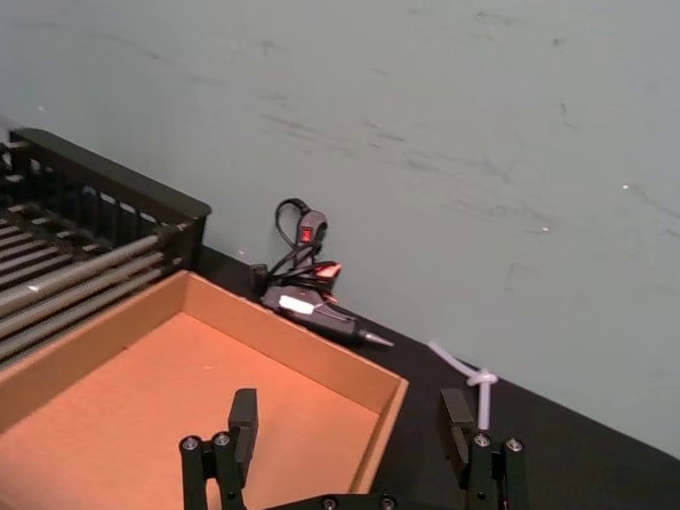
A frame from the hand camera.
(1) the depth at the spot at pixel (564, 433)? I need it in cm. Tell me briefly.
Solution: The spot at pixel (564, 433) appears at a camera distance of 38.5cm.
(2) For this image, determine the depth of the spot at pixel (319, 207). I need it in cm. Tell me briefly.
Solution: The distance between the lens and the spot at pixel (319, 207) is 43.7cm.
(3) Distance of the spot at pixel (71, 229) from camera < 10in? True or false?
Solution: false
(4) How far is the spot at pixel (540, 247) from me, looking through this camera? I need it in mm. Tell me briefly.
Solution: From the viewpoint of this photo, the spot at pixel (540, 247) is 375mm away.
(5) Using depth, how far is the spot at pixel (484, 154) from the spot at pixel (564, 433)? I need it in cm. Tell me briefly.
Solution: distance from the spot at pixel (484, 154) to the spot at pixel (564, 433) is roughly 24.9cm
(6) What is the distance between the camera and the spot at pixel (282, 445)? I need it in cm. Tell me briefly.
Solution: The depth of the spot at pixel (282, 445) is 29.6cm.
